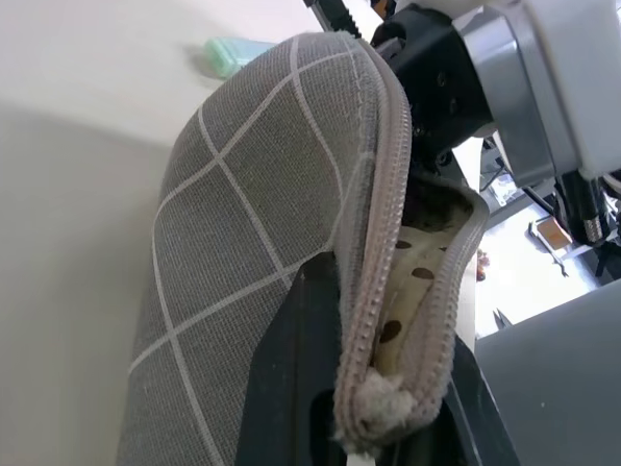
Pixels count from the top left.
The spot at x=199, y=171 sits 125 millimeters from the camera.
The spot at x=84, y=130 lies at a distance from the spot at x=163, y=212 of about 80 millimeters.
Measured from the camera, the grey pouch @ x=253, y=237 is 111 millimeters away.
